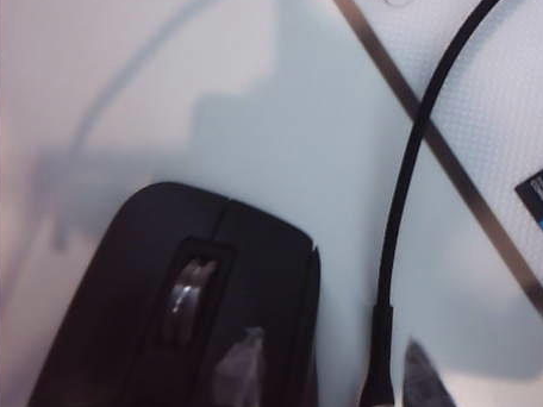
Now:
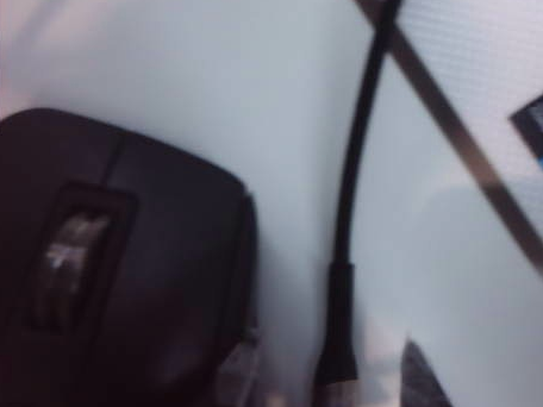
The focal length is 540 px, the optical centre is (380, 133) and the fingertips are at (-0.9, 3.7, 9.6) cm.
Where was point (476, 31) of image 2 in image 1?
[490, 123]
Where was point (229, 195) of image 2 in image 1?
[301, 249]
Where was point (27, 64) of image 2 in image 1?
[159, 154]
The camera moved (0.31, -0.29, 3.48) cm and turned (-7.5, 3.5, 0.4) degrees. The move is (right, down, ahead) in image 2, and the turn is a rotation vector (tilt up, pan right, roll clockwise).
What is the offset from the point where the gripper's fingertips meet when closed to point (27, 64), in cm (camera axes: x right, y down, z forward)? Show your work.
In image 1: (159, 154)
Lens distortion: small
Without the rotation = (159, 154) rotated by (7.5, -3.5, -0.4) degrees = (119, 84)
Parallax in x = 119 - 27 = 92 px
Pixels from centre = 119 - 380 = -261 px
Depth = (focal length * move right - pixels from centre * move ahead) / parallax = (540 * 0.31 - (-261) * 3.48) / 92 = (167.4 - (-908.28)) / 92 = 1075.68 / 92 = 11.7 cm
Right of the camera = (x - centre x) * depth / focal length = (27 - 380) * 11.7 / 540 = -7.6 cm
Down from the camera = (y - centre y) * depth / focal length = (64 - 133) * 11.7 / 540 = -1.5 cm
Offset = (right, down, depth) - fingertips = (-7.6, -1.5, 11.7) - (-0.9, 3.7, 9.6) = (-6.7, -5.2, 2.1) cm
Would closing now pinch that exact spot? no
